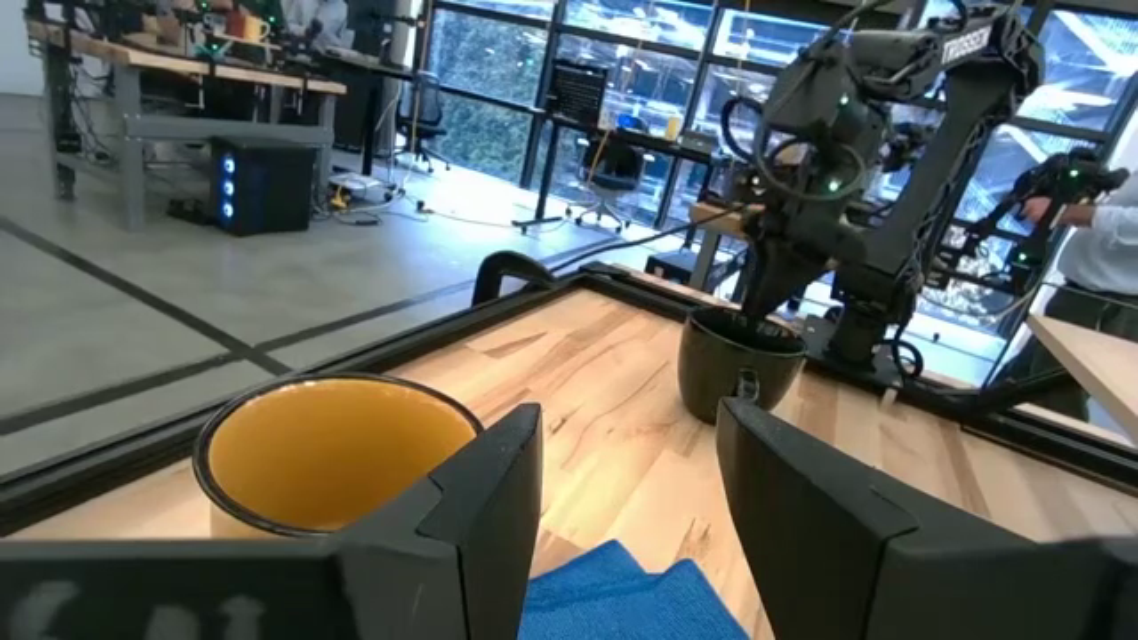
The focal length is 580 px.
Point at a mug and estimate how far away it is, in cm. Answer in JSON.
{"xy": [322, 443], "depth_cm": 27.5}
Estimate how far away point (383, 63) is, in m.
4.006
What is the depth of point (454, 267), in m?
3.471
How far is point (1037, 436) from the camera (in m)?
0.647
